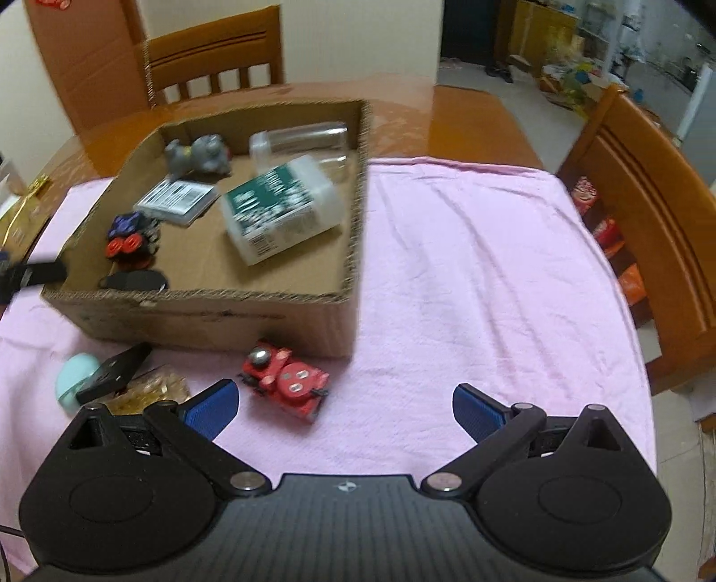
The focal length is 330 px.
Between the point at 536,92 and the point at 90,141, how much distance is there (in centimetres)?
332.8

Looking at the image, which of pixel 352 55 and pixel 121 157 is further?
pixel 352 55

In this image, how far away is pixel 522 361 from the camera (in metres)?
0.22

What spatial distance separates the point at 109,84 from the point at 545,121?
2.84 metres

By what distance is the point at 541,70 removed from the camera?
7.662ft

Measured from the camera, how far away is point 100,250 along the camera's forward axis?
25.1 cm

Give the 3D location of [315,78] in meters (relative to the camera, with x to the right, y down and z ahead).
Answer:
(-0.202, -1.431, 1.715)

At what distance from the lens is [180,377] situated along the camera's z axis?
0.22 m

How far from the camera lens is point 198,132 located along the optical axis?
32.2 cm

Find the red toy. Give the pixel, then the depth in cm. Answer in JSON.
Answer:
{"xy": [287, 381], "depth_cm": 17.8}

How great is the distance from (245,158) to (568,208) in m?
0.38

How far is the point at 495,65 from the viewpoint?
250.7cm

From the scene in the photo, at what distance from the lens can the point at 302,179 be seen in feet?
0.78

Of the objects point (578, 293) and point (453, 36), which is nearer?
point (578, 293)

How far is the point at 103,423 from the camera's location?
68 millimetres

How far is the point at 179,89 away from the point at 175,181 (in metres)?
0.60

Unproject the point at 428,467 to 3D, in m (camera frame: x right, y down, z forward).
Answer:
(0.052, 0.103, 0.193)

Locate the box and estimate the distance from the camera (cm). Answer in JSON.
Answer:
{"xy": [202, 309], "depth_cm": 17.8}

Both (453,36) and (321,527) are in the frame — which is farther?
(453,36)
